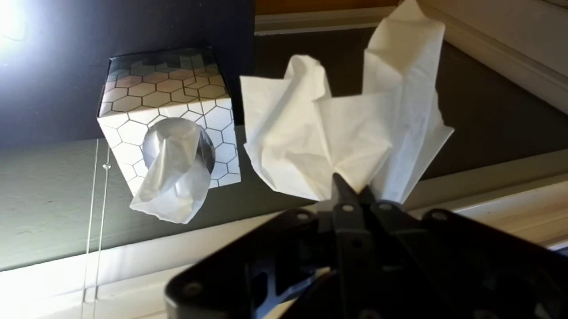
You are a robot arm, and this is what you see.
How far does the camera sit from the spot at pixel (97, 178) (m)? 0.515 meters
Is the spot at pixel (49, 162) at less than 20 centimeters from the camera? nope
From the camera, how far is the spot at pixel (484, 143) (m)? 0.683 meters
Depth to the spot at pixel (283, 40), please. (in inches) 37.3 inches
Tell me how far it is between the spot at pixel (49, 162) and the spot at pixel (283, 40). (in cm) 67.2 centimeters
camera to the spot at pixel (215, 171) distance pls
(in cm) 33.7 centimeters
